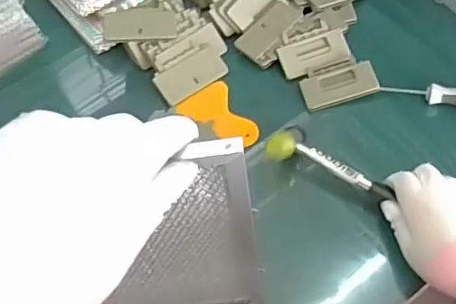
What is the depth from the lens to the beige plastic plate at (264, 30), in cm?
68.8
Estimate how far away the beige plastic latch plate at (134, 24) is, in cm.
65.7
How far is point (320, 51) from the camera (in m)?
0.665
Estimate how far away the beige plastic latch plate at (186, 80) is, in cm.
66.1
